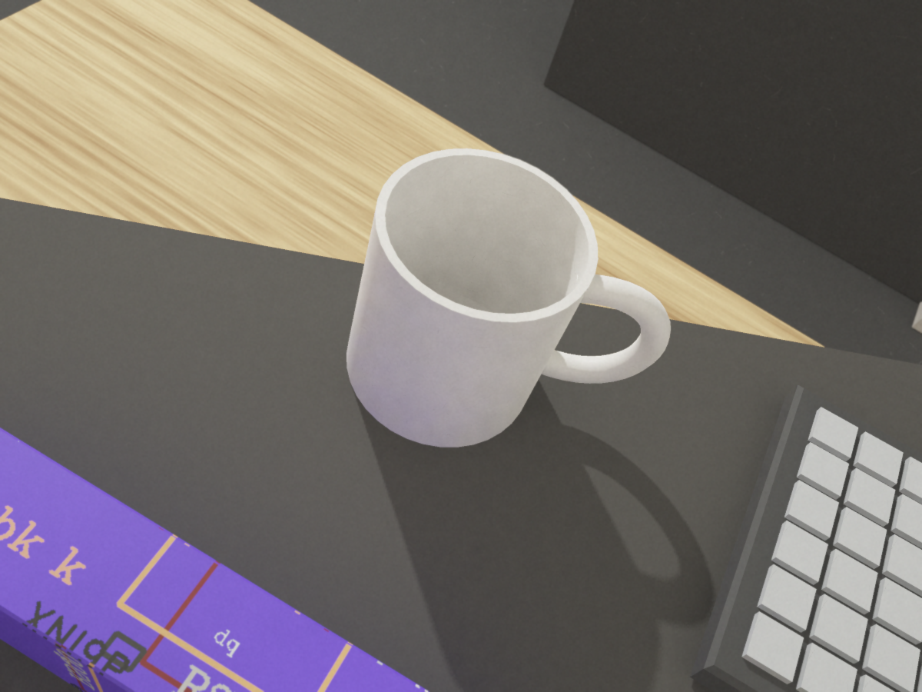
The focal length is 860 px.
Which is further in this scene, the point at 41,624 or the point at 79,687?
the point at 79,687

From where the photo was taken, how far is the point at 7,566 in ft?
0.692

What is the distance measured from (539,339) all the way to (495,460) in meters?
0.065

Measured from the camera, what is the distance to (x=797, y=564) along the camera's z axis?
294mm

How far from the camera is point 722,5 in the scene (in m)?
1.358

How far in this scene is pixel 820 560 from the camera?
297mm

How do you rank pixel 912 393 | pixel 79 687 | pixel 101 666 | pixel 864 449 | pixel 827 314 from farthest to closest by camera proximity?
pixel 827 314
pixel 912 393
pixel 864 449
pixel 79 687
pixel 101 666

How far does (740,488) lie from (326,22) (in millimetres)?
1470

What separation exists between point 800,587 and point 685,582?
3.7 cm

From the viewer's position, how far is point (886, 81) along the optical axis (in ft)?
4.274

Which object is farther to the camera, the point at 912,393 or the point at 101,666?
the point at 912,393

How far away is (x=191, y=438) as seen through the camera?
0.289 metres

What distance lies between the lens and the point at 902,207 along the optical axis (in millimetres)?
1416

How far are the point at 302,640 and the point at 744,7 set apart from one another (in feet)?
4.476

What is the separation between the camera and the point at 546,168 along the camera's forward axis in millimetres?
1500

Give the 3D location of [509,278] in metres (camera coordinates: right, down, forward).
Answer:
(0.018, -0.025, 0.326)

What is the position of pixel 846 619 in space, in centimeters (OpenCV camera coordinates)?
(12.8, 9.1, 28.6)
